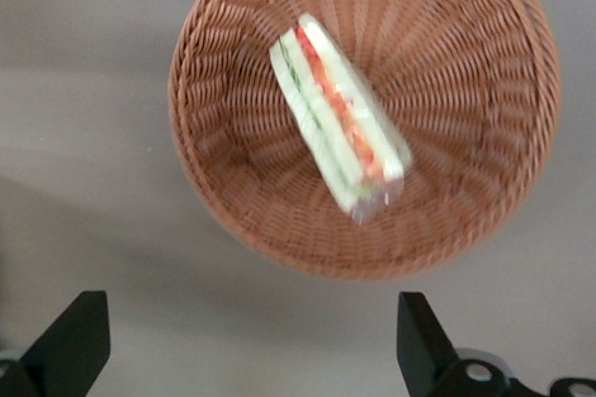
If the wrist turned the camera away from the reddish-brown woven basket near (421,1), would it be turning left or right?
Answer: left
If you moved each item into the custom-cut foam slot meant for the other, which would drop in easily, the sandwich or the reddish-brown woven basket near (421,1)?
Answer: the sandwich
